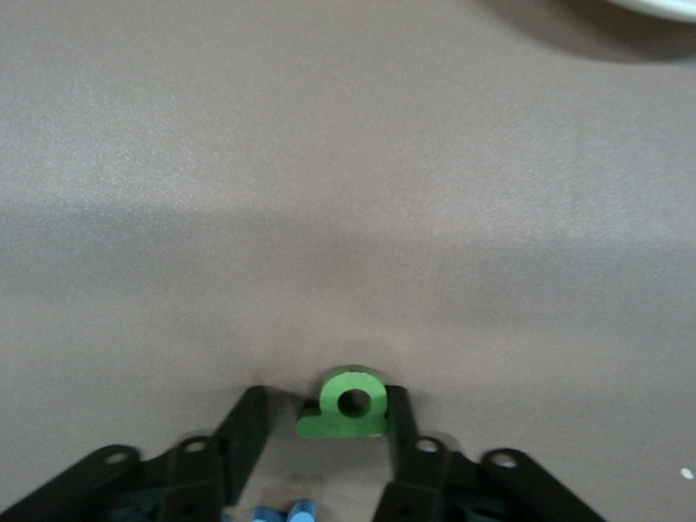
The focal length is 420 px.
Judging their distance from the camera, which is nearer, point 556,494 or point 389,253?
point 556,494

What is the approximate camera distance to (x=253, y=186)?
0.480 ft

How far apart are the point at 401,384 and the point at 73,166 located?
0.139 meters

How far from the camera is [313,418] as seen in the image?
0.147m

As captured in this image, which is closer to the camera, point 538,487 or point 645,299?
point 538,487

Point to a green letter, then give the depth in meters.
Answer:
[337,424], 0.147 meters

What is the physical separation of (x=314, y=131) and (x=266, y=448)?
0.381ft

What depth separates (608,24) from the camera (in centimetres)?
14.1

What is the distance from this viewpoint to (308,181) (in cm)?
14.6

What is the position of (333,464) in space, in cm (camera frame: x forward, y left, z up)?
(15.6, 0.7, -7.4)

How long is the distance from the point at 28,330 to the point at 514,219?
7.04 inches

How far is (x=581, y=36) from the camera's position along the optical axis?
0.142 m

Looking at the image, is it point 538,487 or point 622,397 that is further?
point 622,397

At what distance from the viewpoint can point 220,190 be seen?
14.7cm

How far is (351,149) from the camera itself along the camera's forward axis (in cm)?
14.5

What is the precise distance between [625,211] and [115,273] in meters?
0.182

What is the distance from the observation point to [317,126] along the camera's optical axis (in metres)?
0.144

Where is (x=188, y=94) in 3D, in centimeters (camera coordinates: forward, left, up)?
(14.3, 5.6, 5.9)
